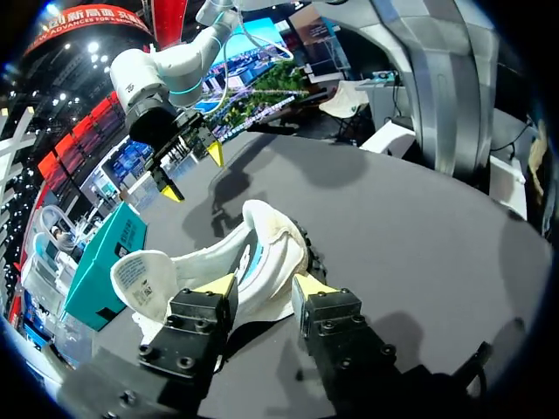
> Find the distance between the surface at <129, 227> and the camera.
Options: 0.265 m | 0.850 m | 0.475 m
0.475 m
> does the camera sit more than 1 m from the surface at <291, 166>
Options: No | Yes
No
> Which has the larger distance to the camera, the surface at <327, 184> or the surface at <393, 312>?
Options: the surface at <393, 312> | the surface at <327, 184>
the surface at <327, 184>
